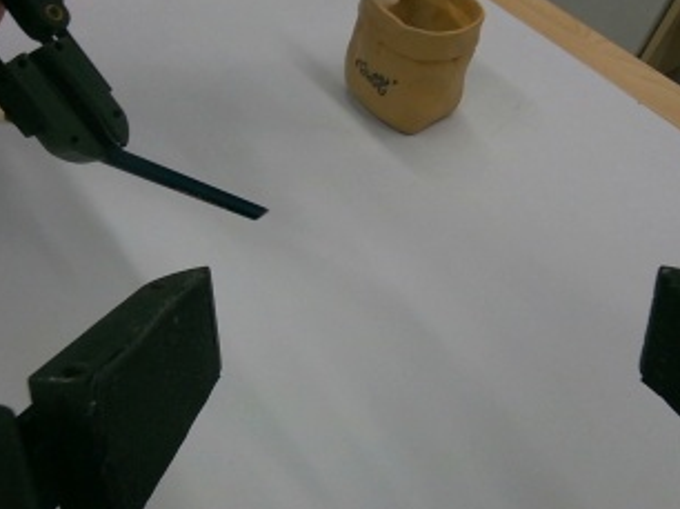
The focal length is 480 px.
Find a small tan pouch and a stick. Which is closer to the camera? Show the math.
Small tan pouch: pixel (412, 58), depth ≈ 28.9 cm
Stick: pixel (190, 187), depth ≈ 17.2 cm
Compare the depths: 17.2 < 28.9
Answer: stick
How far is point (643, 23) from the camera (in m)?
1.28
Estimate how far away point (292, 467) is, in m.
0.20
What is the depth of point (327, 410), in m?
0.22
